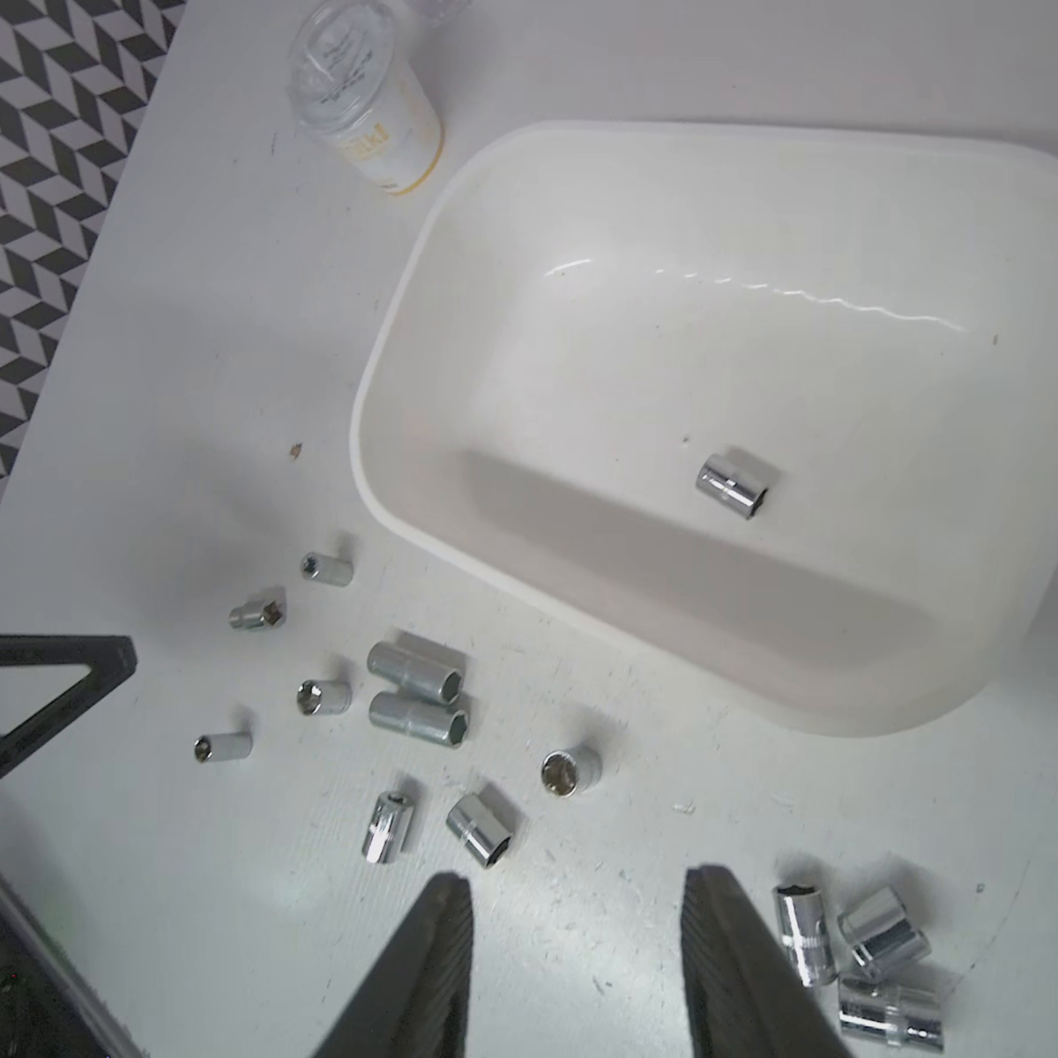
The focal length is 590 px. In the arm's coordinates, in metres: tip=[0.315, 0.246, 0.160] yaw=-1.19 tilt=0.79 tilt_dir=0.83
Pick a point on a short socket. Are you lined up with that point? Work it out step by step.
Short socket: at (392, 813)
Going straight down, the gripper lands at: (693, 779)
Error right in the picture ≈ -0.131 m
Error up in the picture ≈ -0.020 m
Picture right, in the arm's axes = (cos(yaw), sin(yaw)) = (cos(-1.19), sin(-1.19)) = (0.372, -0.928)
Picture up, in the arm's axes = (-sin(yaw), cos(yaw)) = (0.928, 0.372)
Move = error right * picture right + error up * picture up = -0.131 * (0.372, -0.928) + (-0.020) * (0.928, 0.372) = (-0.067, 0.114) m
Target = tip + move = (0.315, 0.246) + (-0.067, 0.114) = (0.248, 0.360) m
Length of the move = sqrt((-0.067)^2 + 0.114^2) = 0.132 m
Lined up (within 0.02 m)? 0.132 >= 0.02, so no
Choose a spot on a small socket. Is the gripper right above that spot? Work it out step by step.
Small socket: at (328, 570)
Going straight down, the gripper lands at: (693, 779)
Error right in the picture ≈ -0.175 m
Error up in the picture ≈ 0.085 m
Picture right, in the arm's axes = (cos(yaw), sin(yaw)) = (cos(-1.19), sin(-1.19)) = (0.372, -0.928)
Picture up, in the arm's axes = (-sin(yaw), cos(yaw)) = (0.928, 0.372)
Move = error right * picture right + error up * picture up = -0.175 * (0.372, -0.928) + 0.085 * (0.928, 0.372) = (0.014, 0.194) m
Target = tip + move = (0.315, 0.246) + (0.014, 0.194) = (0.329, 0.440) m
Length of the move = sqrt(0.014^2 + 0.194^2) = 0.195 m
Lined up (within 0.02 m)? 0.195 >= 0.02, so no
